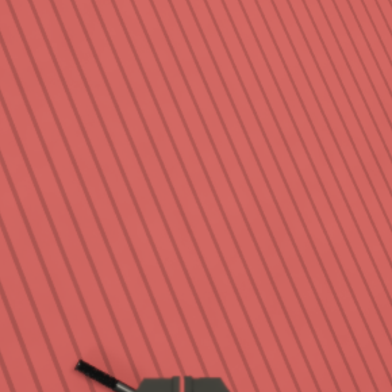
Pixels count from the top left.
[request] For this image, determine the depth of the bolt @ (104, 379). Reply in plain English.
[reply] The z-distance from the camera to the bolt @ (104, 379) is 0.192 metres.
[request] Would you say the point at (314, 330) sits under 0.11 metres away from the camera? True or false?
[reply] false
[request] Is the point at (272, 284) farther from the camera than the point at (385, 68), or is it the other way around? Reply in plain English.
[reply] Seen from the camera, of the point at (272, 284) and the point at (385, 68) the further one is the point at (385, 68).
[request] How much distance lies between the bolt @ (104, 379) and the point at (385, 68), point to point? Reply in plain English.
[reply] A straight line from the bolt @ (104, 379) to the point at (385, 68) would be 0.221 metres long.
[request] How far apart, point to point, are the point at (150, 92) and the point at (28, 388)? Reply in plain English.
[reply] The estimated distance from the point at (28, 388) to the point at (150, 92) is 0.140 metres.
[request] What's the distance from my viewpoint to the point at (150, 92)? Reply in plain English.
[reply] The camera sees the point at (150, 92) at a depth of 0.229 metres.
